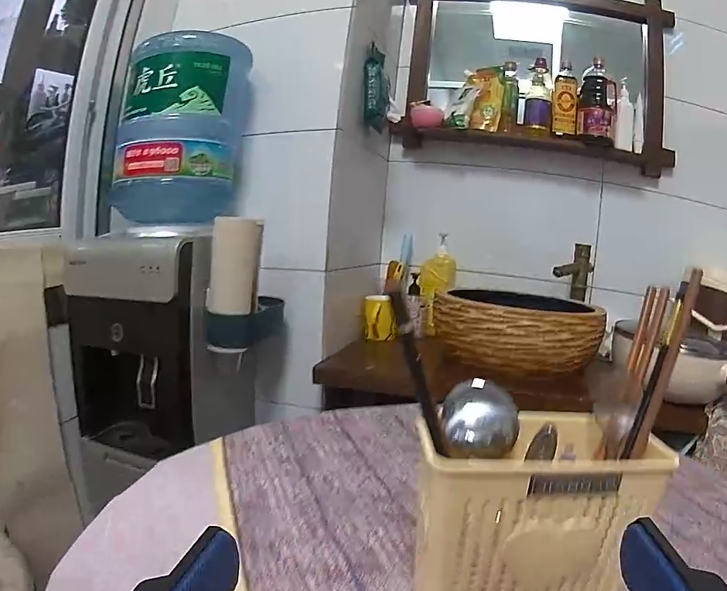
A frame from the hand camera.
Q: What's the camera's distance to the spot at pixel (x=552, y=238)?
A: 1.215 m
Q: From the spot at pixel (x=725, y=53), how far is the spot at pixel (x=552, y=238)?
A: 0.858 m
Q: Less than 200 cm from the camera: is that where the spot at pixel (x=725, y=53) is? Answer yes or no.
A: yes
